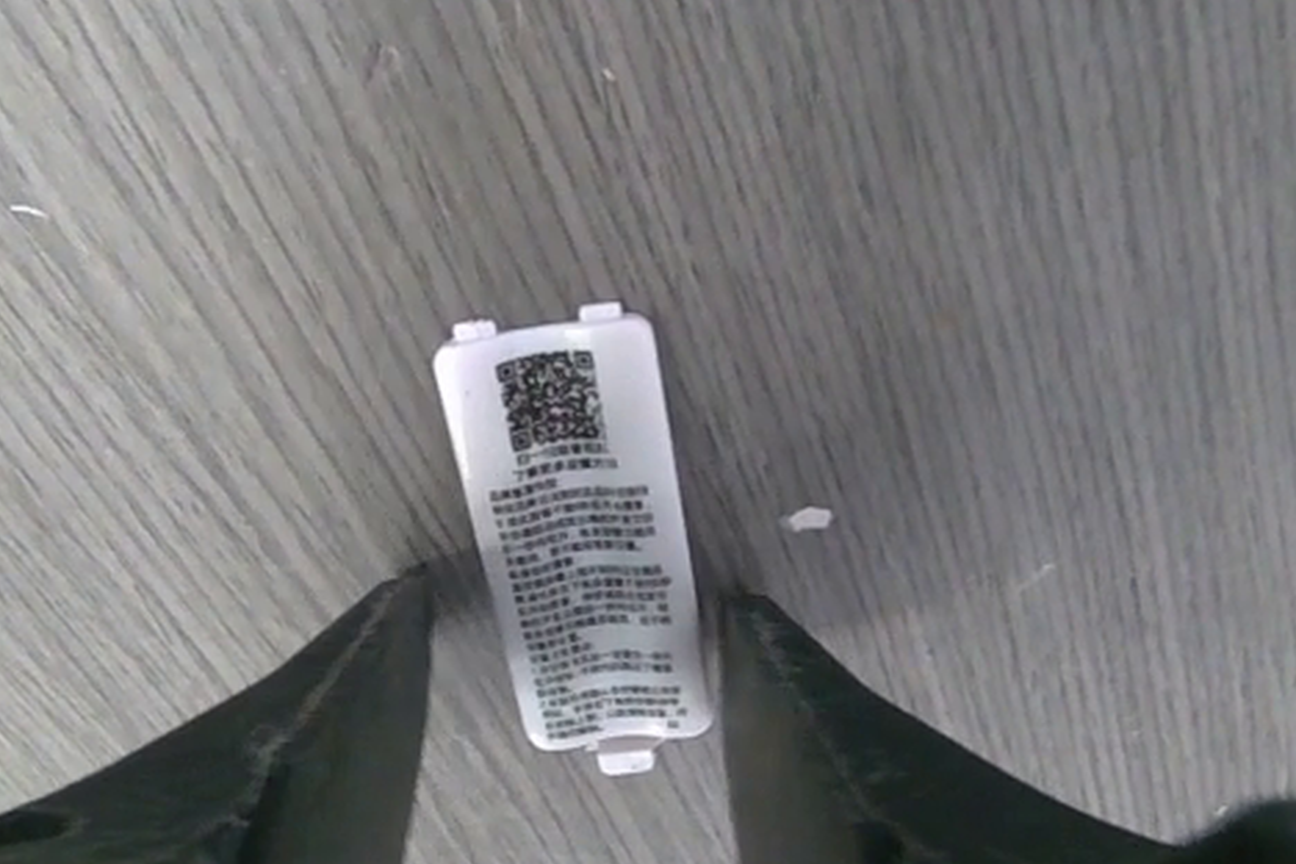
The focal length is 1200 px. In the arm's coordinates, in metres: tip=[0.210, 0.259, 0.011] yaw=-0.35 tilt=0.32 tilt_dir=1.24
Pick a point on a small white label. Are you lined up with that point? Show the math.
Small white label: pixel (549, 391)
Spot straight below the gripper: (569, 602)
Error right in the picture: about -0.002 m
Error up in the picture: about 0.030 m
Picture right, in the arm's axes = (cos(yaw), sin(yaw)) = (cos(-0.35), sin(-0.35)) = (0.939, -0.343)
Picture up, in the arm's axes = (-sin(yaw), cos(yaw)) = (0.343, 0.939)
Move = error right * picture right + error up * picture up = -0.002 * (0.939, -0.343) + 0.030 * (0.343, 0.939) = (0.008, 0.029) m
Goal = tip + move = (0.210, 0.259) + (0.008, 0.029) = (0.218, 0.288) m
Distance to move = sqrt(0.008^2 + 0.029^2) = 0.030 m
Lined up (within 0.02 m)? 0.030 >= 0.02, so no
